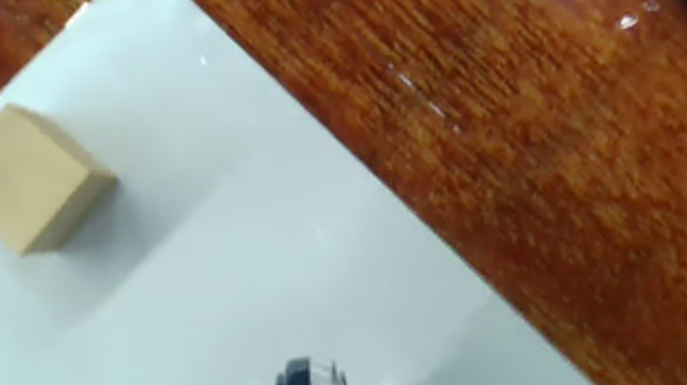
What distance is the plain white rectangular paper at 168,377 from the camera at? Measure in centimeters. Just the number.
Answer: 29.4
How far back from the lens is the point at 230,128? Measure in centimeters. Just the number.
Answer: 29.6
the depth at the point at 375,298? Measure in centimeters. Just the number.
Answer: 29.3
